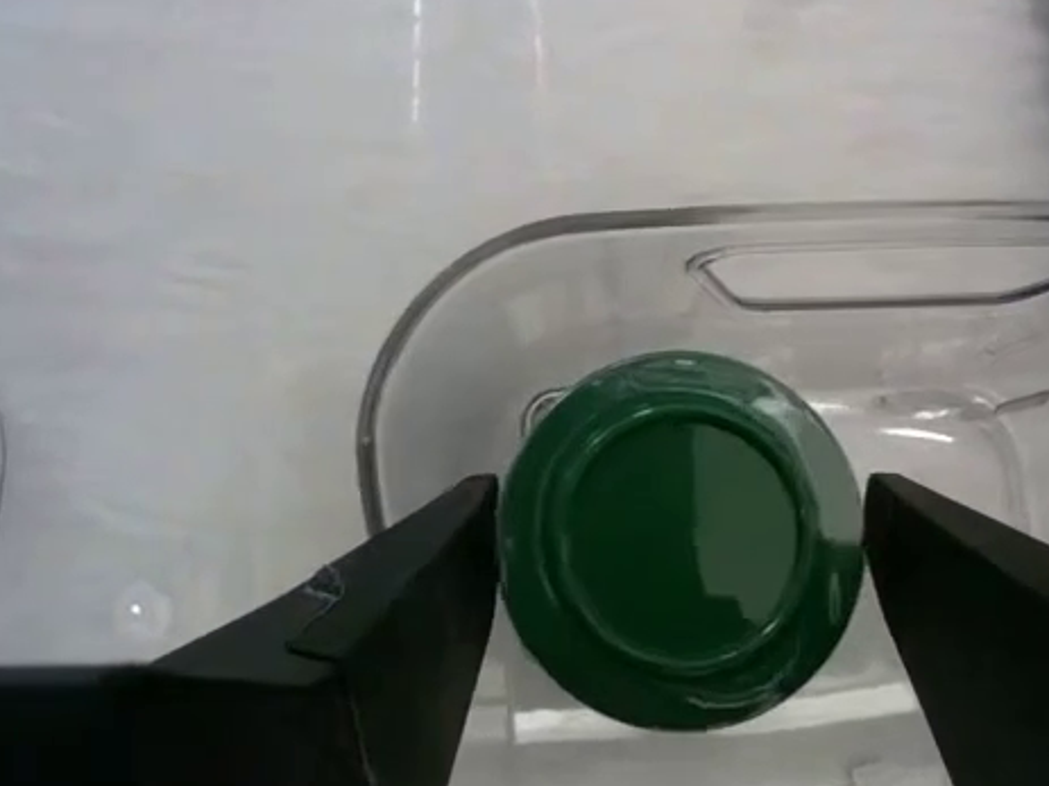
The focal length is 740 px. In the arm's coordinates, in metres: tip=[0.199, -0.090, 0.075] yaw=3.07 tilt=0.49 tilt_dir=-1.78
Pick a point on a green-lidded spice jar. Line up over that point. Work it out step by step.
Green-lidded spice jar: pixel (676, 571)
Where the gripper would land: (700, 516)
Gap right in the picture ≈ -0.007 m
Gap up in the picture ≈ -0.005 m
Picture right, in the arm's axes = (cos(yaw), sin(yaw)) = (cos(3.07), sin(3.07)) = (-0.997, 0.072)
Picture up, in the arm's axes = (-sin(yaw), cos(yaw)) = (-0.072, -0.997)
Move = gap right × picture right + gap up × picture up = -0.007 × (-0.997, 0.072) + (-0.005) × (-0.072, -0.997) = (0.007, 0.004) m
Goal = tip + move = (0.199, -0.090) + (0.007, 0.004) = (0.206, -0.086) m
Length of the move = √(0.007² + 0.004²) = 0.008 m
Lined up already (within 0.02 m)? 0.008 < 0.02, so yes
